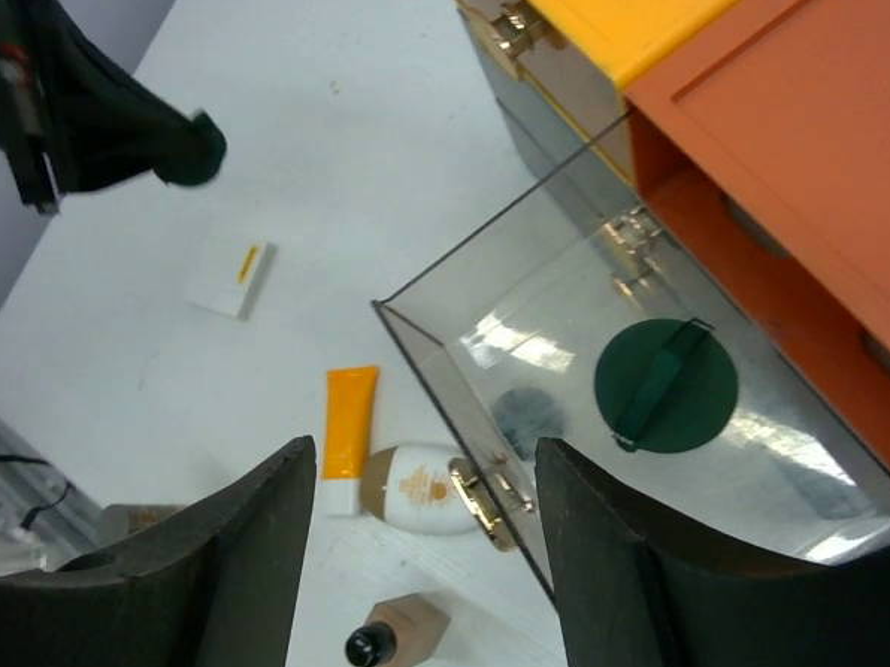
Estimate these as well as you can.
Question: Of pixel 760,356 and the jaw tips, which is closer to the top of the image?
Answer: Pixel 760,356

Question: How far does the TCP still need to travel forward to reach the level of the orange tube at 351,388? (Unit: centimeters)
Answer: 21 cm

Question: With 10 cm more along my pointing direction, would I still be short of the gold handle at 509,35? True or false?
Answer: True

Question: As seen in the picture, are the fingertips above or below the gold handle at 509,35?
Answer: Below

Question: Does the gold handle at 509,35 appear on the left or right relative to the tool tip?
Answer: Right

